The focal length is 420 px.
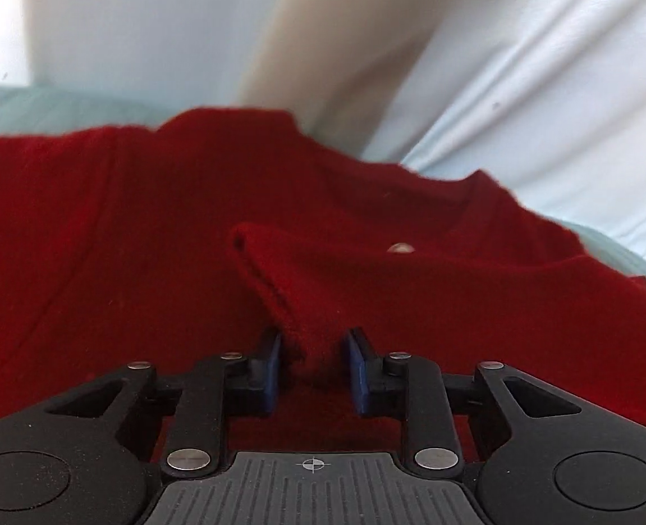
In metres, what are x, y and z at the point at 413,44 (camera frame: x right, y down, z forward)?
(0.064, -0.148, 0.256)

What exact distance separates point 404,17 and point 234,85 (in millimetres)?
130

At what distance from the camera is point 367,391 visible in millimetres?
95

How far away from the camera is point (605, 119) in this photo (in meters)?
0.299

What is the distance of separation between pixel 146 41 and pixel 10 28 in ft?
0.383

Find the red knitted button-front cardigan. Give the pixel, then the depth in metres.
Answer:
(86, 269), 0.139 metres

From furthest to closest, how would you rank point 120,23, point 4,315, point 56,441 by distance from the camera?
1. point 120,23
2. point 4,315
3. point 56,441

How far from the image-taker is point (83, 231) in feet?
0.472

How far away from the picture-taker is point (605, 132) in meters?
0.313

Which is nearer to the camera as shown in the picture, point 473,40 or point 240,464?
point 240,464

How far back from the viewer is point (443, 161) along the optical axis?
0.329 metres

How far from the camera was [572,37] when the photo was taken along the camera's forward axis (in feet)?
0.729

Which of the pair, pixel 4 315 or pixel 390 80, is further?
pixel 390 80

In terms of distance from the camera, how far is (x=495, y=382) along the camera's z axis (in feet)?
0.276

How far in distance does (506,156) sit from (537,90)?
76mm

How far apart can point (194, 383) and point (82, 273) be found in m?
0.085

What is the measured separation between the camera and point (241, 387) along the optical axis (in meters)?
0.088

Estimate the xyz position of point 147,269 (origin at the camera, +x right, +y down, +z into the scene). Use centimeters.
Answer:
(-6.7, 0.3, 15.0)
